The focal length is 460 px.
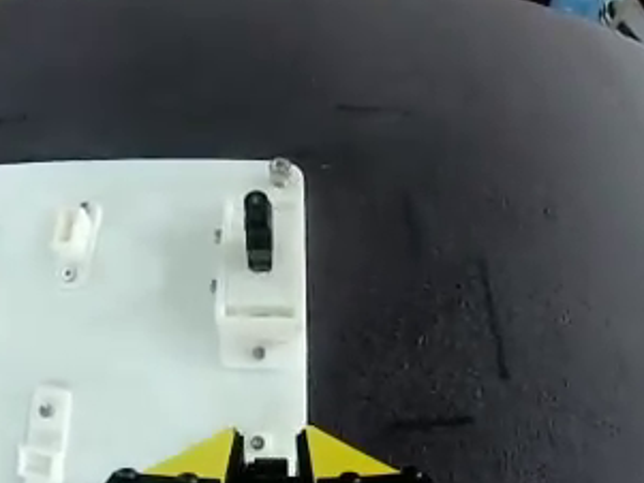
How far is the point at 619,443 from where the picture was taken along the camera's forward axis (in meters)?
0.16

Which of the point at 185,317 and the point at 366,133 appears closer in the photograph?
the point at 185,317

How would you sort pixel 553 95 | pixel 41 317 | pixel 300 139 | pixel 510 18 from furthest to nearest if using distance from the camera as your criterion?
pixel 510 18, pixel 553 95, pixel 300 139, pixel 41 317

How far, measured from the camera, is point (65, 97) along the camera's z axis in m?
0.22

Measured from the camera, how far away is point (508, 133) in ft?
0.80

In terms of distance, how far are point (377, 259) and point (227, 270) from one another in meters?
0.07

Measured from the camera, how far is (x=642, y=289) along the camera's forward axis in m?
0.20

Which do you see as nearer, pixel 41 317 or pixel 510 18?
pixel 41 317

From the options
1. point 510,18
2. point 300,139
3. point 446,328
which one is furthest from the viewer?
point 510,18

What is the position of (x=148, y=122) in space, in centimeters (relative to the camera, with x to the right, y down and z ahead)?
(-8.8, -6.2, 21.6)

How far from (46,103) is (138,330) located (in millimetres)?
157

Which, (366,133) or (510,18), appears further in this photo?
(510,18)

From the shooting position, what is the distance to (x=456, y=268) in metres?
0.20

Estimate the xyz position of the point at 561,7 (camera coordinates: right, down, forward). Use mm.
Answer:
(879, -858, 1319)

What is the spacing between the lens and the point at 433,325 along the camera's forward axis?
0.592ft

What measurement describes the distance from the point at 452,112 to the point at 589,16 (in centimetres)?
153.8

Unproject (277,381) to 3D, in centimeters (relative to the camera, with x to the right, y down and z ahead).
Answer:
(-1.5, 4.9, 15.3)

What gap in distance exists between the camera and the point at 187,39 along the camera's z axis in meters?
0.25

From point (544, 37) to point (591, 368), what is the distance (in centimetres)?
27.0

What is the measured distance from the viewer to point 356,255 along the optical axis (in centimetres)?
19.2

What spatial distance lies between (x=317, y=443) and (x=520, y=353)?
4.77 inches

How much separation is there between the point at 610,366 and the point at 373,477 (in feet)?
0.53

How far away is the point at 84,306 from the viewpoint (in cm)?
15.7
